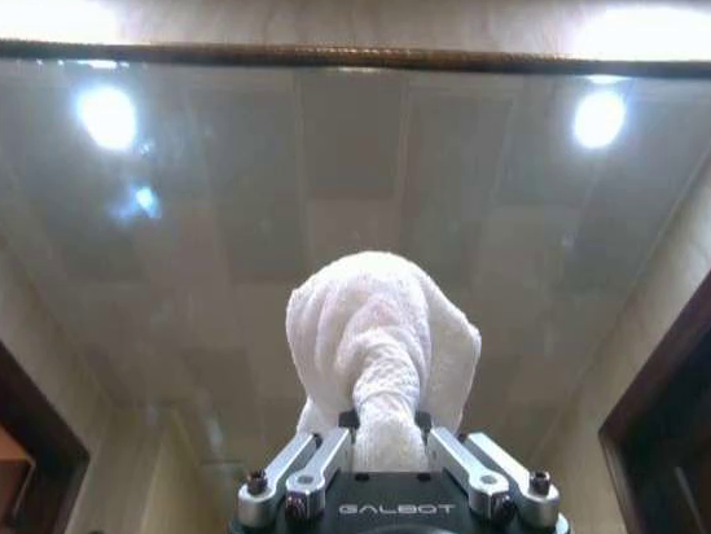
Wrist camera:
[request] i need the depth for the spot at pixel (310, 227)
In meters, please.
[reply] roughly 1.34 m
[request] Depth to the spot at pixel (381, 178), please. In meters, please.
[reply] roughly 1.23 m
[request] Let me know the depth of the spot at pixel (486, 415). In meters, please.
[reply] roughly 1.96 m
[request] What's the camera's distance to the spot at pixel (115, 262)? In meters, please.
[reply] roughly 1.43 m
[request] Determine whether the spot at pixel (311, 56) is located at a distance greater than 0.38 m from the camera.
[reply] yep
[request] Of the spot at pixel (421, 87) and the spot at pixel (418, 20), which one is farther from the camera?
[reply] the spot at pixel (421, 87)
